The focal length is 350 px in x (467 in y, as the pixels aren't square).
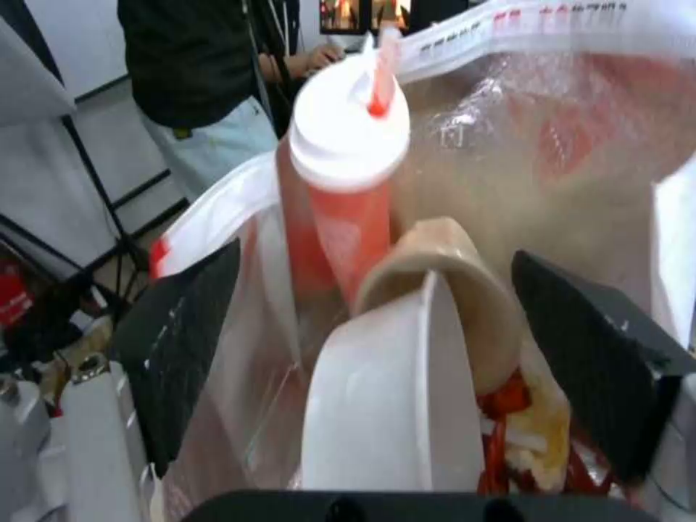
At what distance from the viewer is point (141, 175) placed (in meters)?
2.486

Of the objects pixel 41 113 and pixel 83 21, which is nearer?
pixel 41 113

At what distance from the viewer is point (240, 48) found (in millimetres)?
918

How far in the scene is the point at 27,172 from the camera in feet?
7.134

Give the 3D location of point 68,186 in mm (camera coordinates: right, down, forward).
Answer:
(-1861, -388, 2335)

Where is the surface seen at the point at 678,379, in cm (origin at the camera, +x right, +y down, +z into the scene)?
(6.6, 1.7, 6.9)

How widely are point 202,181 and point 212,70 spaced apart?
0.217 meters

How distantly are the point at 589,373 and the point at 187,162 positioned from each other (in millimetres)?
1013

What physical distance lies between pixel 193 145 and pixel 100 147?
5.989ft

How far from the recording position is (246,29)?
939 millimetres

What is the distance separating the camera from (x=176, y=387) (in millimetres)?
86

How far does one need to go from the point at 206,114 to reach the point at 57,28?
1.844 metres

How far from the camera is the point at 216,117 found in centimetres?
90.5

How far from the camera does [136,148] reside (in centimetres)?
245.0

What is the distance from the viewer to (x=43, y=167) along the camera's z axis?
2.220m

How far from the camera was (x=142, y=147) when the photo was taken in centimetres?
247.4

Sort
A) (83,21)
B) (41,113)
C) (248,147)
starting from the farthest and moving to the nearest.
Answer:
(83,21), (41,113), (248,147)

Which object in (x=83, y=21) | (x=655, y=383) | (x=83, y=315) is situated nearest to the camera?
(x=655, y=383)

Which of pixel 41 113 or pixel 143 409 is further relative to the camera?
pixel 41 113

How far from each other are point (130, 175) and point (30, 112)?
1180mm

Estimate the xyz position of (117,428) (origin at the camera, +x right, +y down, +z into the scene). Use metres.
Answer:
(-0.042, 0.023, 0.065)

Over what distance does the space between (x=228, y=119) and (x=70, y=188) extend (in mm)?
2108
